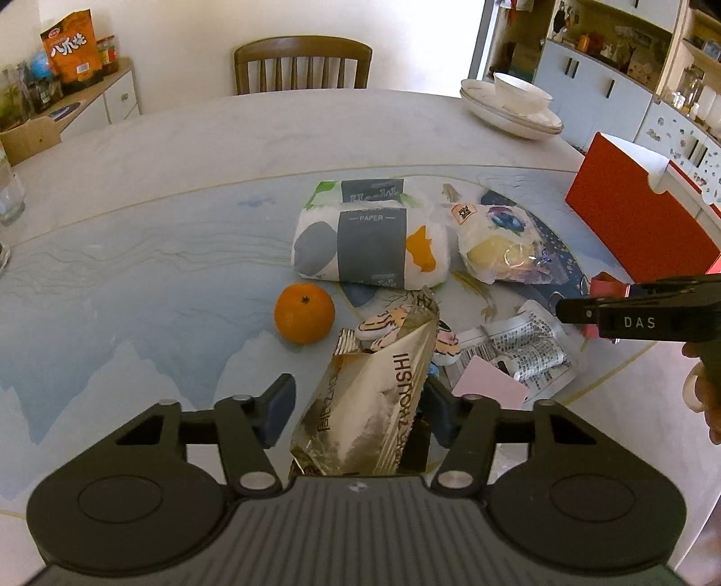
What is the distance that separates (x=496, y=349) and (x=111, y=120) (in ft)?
3.228

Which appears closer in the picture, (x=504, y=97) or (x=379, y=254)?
(x=379, y=254)

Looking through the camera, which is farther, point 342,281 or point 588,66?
point 588,66

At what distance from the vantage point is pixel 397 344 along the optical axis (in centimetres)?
12.3

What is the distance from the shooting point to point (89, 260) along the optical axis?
22.2cm

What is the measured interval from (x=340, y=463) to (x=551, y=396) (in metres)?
0.155

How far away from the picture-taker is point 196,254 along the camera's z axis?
0.775 ft

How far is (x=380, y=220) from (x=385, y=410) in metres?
0.129

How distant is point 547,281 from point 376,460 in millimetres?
206

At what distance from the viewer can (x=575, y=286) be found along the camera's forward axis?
25.8 cm

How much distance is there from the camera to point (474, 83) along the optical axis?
19.47 inches

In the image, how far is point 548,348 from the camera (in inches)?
7.69

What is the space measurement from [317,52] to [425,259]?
1008mm

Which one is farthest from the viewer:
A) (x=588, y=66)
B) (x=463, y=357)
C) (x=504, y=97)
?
(x=588, y=66)

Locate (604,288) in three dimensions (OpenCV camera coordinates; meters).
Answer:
(0.177, -0.008, 0.195)

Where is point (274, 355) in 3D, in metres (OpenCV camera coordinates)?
(-0.049, 0.033, 0.191)

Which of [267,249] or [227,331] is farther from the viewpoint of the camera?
[267,249]

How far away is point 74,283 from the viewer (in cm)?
20.5

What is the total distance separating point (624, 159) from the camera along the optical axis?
25.3 cm

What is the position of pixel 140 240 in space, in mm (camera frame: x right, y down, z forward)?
(-186, -50, 240)

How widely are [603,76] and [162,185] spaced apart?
2.389 metres

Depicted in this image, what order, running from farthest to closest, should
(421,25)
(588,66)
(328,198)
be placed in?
(588,66)
(421,25)
(328,198)

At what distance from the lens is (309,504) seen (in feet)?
0.172
